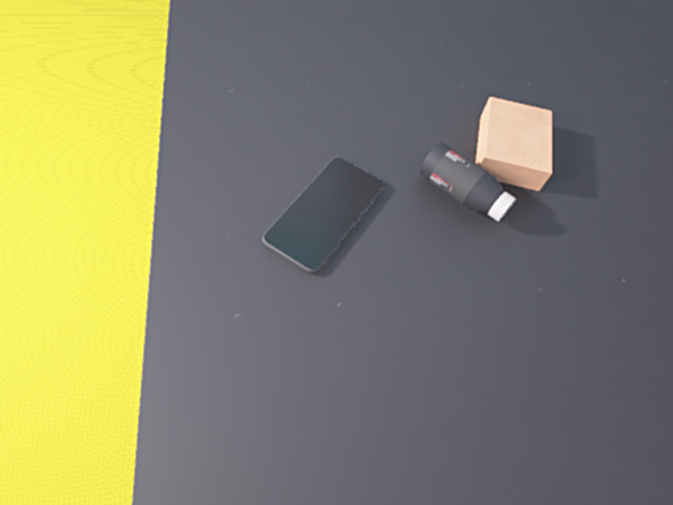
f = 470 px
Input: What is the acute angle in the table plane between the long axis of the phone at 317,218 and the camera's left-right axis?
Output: 57 deg
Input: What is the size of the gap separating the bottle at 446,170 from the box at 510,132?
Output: 0.5 inches
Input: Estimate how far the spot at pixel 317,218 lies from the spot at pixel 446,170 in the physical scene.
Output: 5.9 inches
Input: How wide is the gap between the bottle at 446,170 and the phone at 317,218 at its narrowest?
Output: 1.7 inches
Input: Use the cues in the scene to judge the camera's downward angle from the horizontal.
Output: 59 deg
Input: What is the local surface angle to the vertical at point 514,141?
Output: 90 deg
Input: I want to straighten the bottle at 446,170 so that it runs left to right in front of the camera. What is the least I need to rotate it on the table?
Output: 42 deg
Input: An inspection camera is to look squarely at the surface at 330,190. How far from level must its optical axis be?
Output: 90 deg
